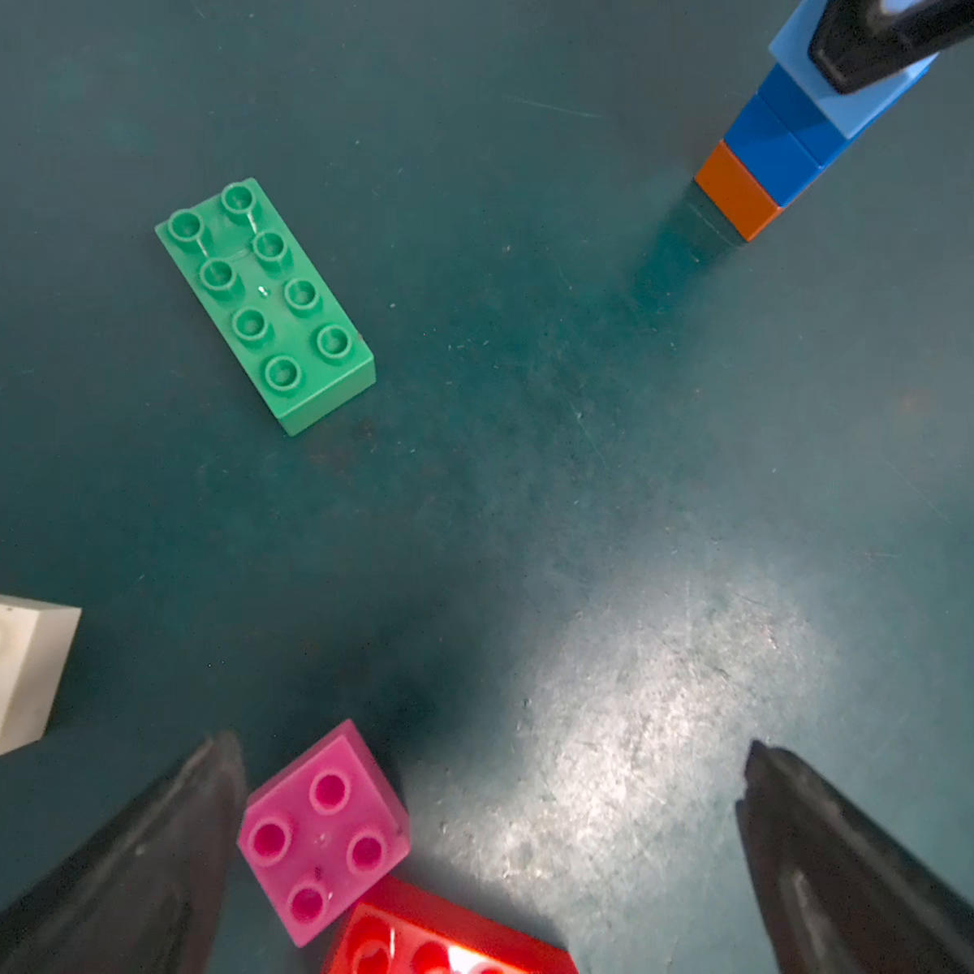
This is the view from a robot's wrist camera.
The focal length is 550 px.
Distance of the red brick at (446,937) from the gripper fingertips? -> approx. 2.6 in
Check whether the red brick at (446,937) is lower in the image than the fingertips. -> yes
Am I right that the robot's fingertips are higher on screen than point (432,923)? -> yes
